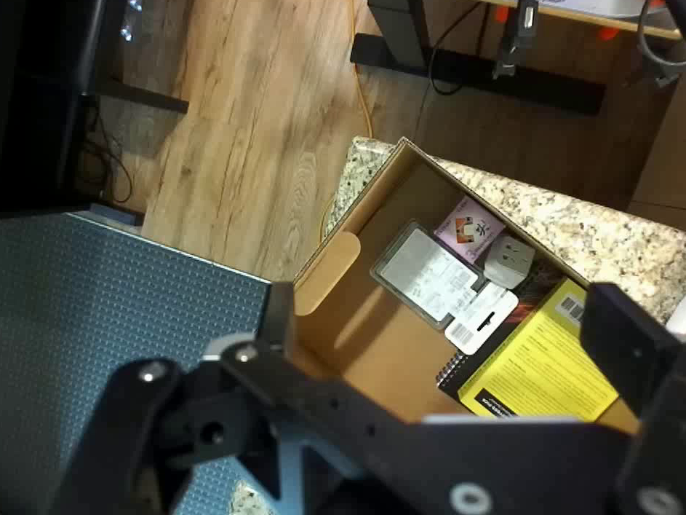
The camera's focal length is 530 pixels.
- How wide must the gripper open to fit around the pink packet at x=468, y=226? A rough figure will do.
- Looks like 0.06m.
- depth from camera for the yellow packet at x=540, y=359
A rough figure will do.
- Roughly 0.67m from the viewpoint.
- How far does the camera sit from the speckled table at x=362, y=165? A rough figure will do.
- 0.71m from the camera.
